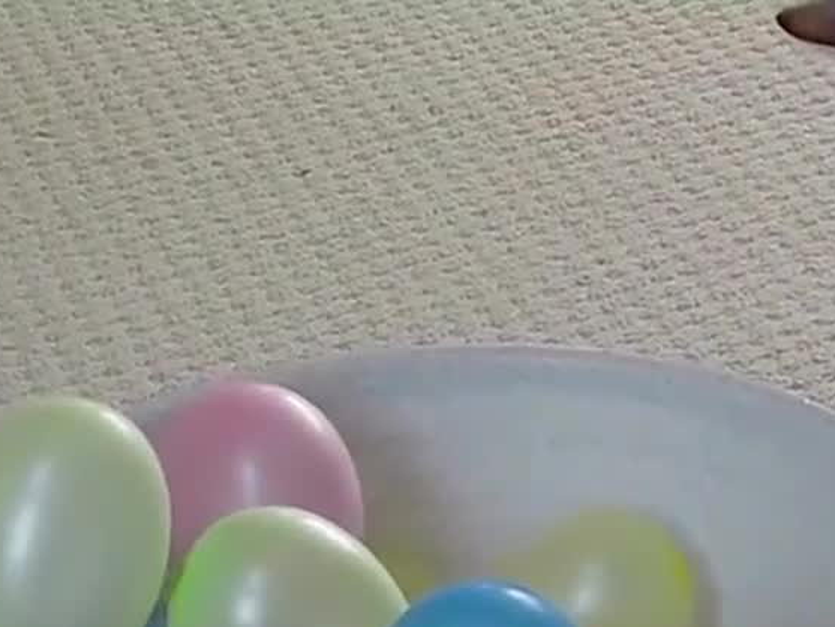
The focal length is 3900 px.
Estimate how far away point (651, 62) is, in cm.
224.1
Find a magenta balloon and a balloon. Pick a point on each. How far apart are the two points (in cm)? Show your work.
Magenta balloon: pixel (252, 459), depth ≈ 160.8 cm
Balloon: pixel (42, 560), depth ≈ 151.0 cm
Gap across the image ≈ 7.8 cm
Depth gap = 160.8 - 151.0 = 9.8 cm
Total distance = sqrt(gap across the image^2 + depth gap^2) = sqrt(7.8^2 + 9.8^2) = 12.5 cm
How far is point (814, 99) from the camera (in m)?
2.187
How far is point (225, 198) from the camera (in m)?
2.103
